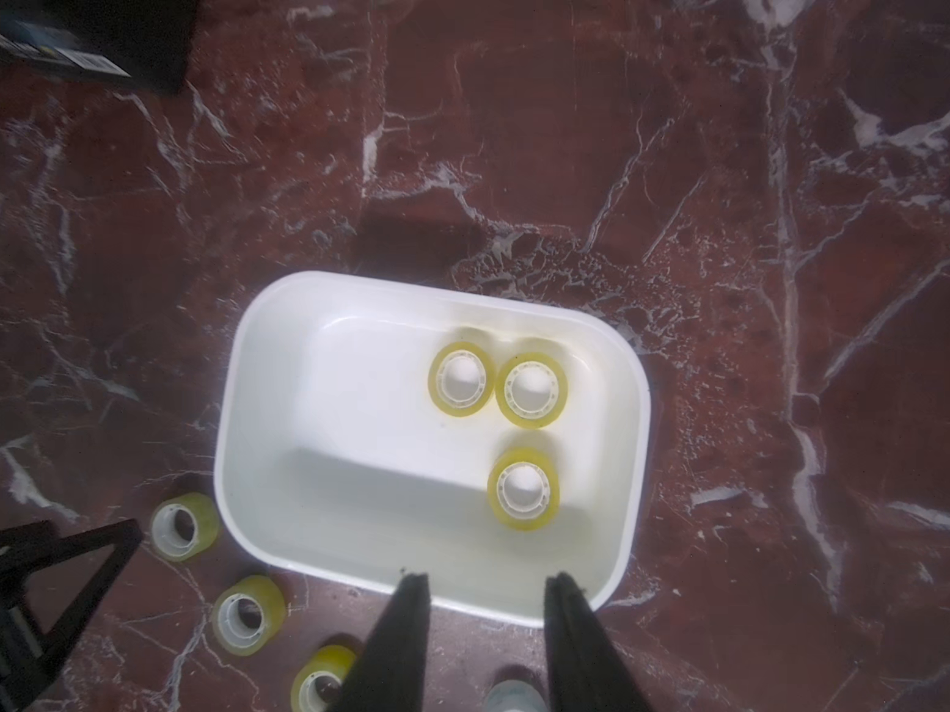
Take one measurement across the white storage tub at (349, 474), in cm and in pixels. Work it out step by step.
True size ≈ 24.6 cm
Opposite edges: (221, 413), (641, 483)
Apparent size = √((641 - 221)² + (483 - 413)²) = 426 px
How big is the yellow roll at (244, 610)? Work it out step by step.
True size ≈ 4.5 cm
Opposite edges: (225, 591), (270, 637)
Apparent size = √((270 - 225)² + (637 - 591)²) = 64 px
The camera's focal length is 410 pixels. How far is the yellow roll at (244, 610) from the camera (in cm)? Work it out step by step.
Distance = focal length · true size / apparent size = 410 · 4.5 / 64 = 28.8 cm
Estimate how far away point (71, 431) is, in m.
0.331
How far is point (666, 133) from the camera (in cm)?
28.9
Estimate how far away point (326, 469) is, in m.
0.304
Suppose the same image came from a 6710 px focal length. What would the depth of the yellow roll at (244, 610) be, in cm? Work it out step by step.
Distance = focal length · true size / apparent size = 6710 · 4.5 / 64 = 471.8 cm
